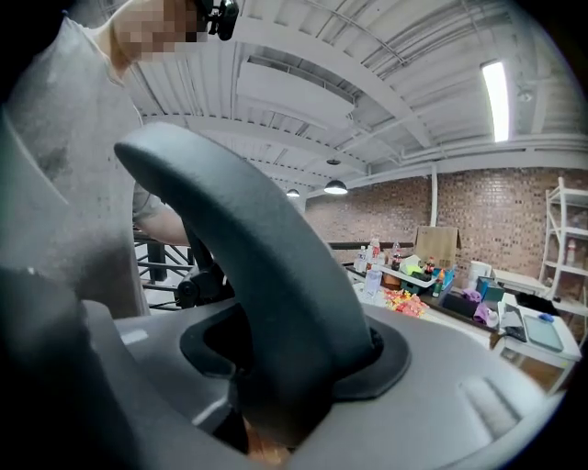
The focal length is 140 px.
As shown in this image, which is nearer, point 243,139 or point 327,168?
point 243,139

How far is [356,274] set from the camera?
3.728 feet

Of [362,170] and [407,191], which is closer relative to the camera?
[407,191]

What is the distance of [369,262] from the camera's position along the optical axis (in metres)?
1.085

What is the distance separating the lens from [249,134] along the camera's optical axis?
2.272 metres

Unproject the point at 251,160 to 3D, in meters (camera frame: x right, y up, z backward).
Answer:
(-1.382, 2.316, -4.059)

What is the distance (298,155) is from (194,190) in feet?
13.638

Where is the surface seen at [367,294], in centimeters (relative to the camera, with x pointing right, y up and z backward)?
(30.0, -25.6, -50.7)

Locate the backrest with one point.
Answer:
(257, 266)

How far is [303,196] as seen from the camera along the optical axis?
620.4 cm

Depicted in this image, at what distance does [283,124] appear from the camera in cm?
226.3

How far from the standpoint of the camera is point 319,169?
14.572ft

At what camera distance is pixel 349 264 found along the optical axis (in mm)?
1319

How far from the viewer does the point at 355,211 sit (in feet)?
13.161

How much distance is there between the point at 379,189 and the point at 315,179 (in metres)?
2.499

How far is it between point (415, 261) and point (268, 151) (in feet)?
13.017

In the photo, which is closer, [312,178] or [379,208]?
[379,208]

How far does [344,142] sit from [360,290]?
308.1cm
